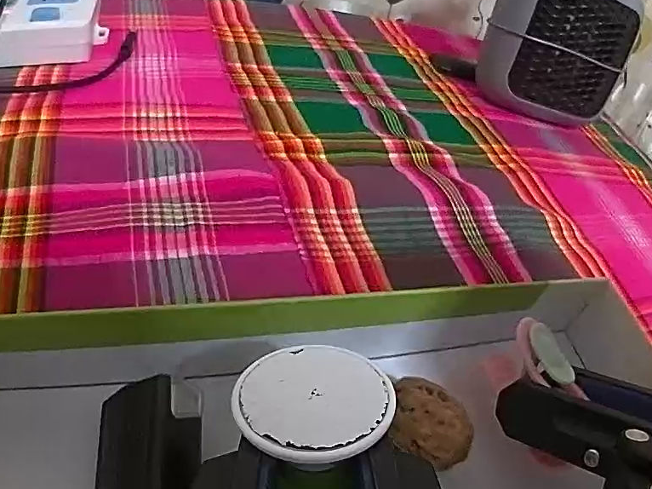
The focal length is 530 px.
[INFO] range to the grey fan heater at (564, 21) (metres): 0.297
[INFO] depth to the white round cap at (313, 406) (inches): 4.0
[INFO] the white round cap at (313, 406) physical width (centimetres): 3.3
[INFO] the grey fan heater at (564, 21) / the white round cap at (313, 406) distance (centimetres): 32.9
